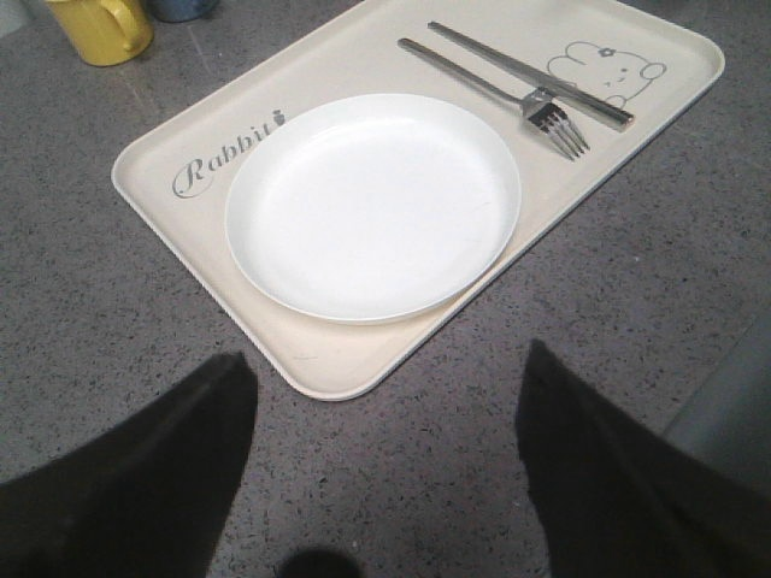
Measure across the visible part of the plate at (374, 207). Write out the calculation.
Real size ≈ 18.1 cm
Opposite edges: (227, 208), (518, 208)
Size in pixels = 518 - 227 = 291 px
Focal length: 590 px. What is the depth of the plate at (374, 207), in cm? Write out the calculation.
Distance = focal length * real size / size in pixels = 590 * 18.1 / 291 = 36.7 cm
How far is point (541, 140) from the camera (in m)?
0.401
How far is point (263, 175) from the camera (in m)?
0.396
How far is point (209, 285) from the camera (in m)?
0.350
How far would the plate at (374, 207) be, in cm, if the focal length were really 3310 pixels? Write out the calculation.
Distance = focal length * real size / size in pixels = 3310 * 18.1 / 291 = 205.9 cm
